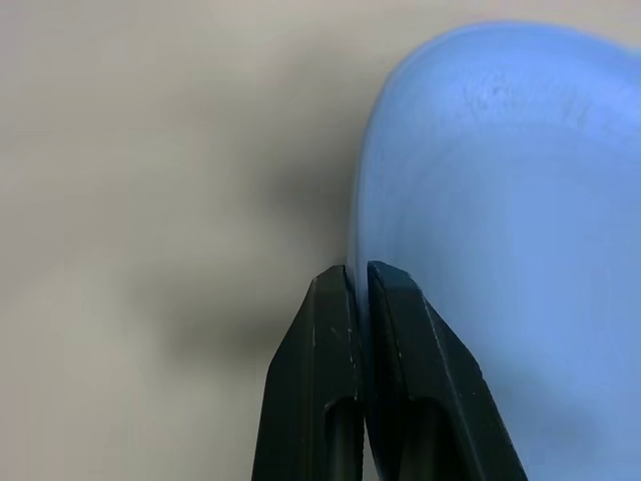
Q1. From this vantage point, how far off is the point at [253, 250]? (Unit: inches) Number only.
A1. 5.0

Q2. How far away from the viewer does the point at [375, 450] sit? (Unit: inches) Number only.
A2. 2.8

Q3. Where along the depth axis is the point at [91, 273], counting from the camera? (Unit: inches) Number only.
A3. 4.6

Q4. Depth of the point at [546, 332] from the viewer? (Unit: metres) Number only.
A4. 0.118

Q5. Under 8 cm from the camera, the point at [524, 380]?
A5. No

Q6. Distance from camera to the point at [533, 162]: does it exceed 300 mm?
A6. No

